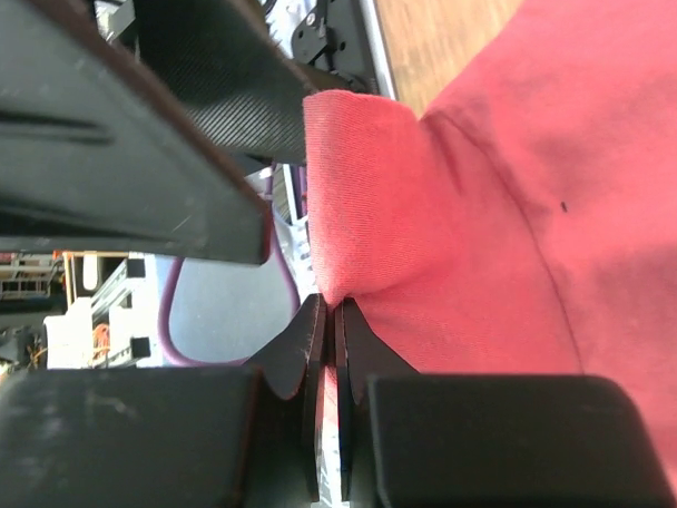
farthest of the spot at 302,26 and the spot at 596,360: spot at 302,26
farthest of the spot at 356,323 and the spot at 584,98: spot at 584,98
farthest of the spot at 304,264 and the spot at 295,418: spot at 304,264
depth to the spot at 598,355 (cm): 18
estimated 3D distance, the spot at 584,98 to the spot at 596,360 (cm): 11
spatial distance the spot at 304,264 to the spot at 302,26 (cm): 18
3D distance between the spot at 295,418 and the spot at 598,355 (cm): 16
